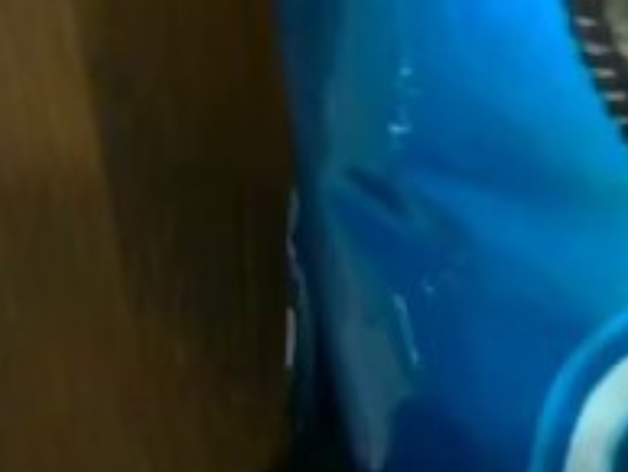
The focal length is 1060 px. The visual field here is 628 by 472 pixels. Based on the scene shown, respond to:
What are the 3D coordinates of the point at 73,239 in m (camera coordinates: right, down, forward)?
(-0.022, 0.000, 0.110)

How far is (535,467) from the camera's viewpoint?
0.063m

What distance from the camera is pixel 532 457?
0.208 feet

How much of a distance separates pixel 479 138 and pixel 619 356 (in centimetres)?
1.5

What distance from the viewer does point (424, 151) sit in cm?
6.0

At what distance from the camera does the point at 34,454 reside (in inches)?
4.71

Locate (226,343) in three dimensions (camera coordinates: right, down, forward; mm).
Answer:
(-8, 10, 111)

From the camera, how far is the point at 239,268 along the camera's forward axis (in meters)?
0.107

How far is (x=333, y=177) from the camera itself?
2.53 inches

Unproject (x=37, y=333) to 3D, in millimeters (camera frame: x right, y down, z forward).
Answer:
(-26, 9, 114)

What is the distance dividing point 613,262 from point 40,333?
0.071 m

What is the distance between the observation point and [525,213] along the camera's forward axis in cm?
5.9

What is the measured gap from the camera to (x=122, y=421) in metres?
0.116

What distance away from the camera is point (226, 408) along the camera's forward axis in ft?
0.372

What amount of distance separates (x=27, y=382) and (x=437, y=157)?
0.069 metres

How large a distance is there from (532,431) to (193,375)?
2.18 inches

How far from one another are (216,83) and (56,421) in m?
0.040
